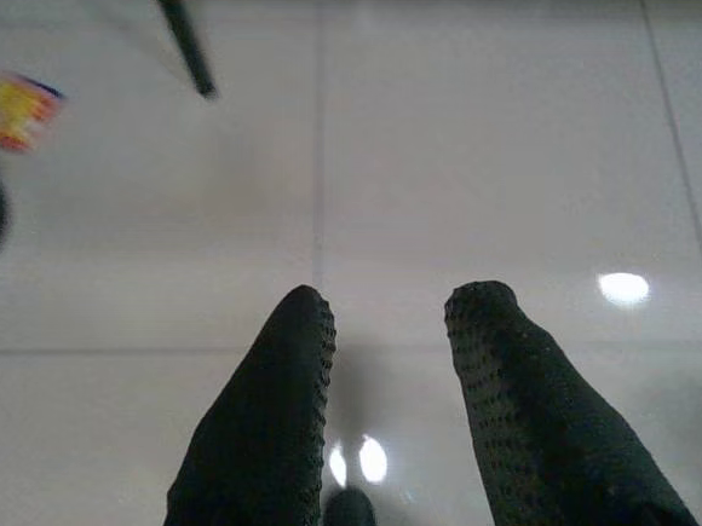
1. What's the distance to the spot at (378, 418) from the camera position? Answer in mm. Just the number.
639
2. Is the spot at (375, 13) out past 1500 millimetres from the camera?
no
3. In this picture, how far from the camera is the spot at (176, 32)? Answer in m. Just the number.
0.679
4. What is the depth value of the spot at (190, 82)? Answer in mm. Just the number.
817
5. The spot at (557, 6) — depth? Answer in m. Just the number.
0.880
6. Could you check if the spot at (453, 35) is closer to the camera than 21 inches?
no
